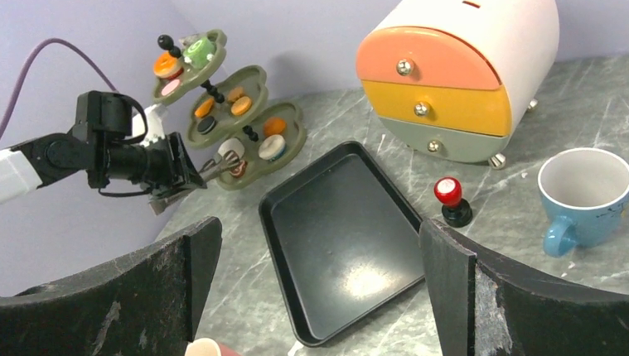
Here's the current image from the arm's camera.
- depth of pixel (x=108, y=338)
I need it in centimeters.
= 8
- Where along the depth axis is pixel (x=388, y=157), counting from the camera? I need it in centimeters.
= 67
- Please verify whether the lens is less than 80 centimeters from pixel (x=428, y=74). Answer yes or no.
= yes
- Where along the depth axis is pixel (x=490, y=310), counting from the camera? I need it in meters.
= 0.08
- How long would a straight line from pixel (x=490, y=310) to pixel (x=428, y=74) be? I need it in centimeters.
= 41
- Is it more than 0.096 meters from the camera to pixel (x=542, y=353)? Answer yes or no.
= no
